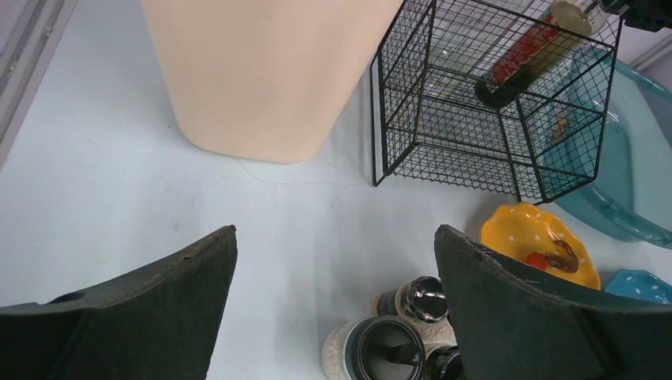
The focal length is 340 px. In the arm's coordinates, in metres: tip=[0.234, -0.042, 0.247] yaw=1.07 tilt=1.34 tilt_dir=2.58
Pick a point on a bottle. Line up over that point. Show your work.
Bottle: at (542, 47)
Where the gripper would land: (274, 307)
Error right in the image ~ 0.301 m
Error up in the image ~ 0.311 m
Image right, in the arm's axes = (cos(yaw), sin(yaw)) = (cos(1.07), sin(1.07)) = (0.480, 0.877)
Image up, in the arm's axes = (-sin(yaw), cos(yaw)) = (-0.877, 0.480)
Move = error right * image right + error up * image up = 0.301 * (0.480, 0.877) + 0.311 * (-0.877, 0.480) = (-0.128, 0.413) m
New position = tip + move = (0.234, -0.042) + (-0.128, 0.413) = (0.106, 0.371) m
Distance to move = sqrt((-0.128)**2 + 0.413**2) = 0.432 m
Lined up already (within 0.02 m)? 0.432 >= 0.02, so no
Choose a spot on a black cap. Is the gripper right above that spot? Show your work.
Black cap: at (383, 347)
Where the gripper would land: (274, 307)
Error right in the image ~ 0.076 m
Error up in the image ~ -0.041 m
Image right, in the arm's axes = (cos(yaw), sin(yaw)) = (cos(1.07), sin(1.07)) = (0.480, 0.877)
Image up, in the arm's axes = (-sin(yaw), cos(yaw)) = (-0.877, 0.480)
Move = error right * image right + error up * image up = 0.076 * (0.480, 0.877) + (-0.041) * (-0.877, 0.480) = (0.072, 0.047) m
New position = tip + move = (0.234, -0.042) + (0.072, 0.047) = (0.306, 0.005) m
Distance to move = sqrt(0.072**2 + 0.047**2) = 0.086 m
Lined up (within 0.02 m)? 0.086 >= 0.02, so no
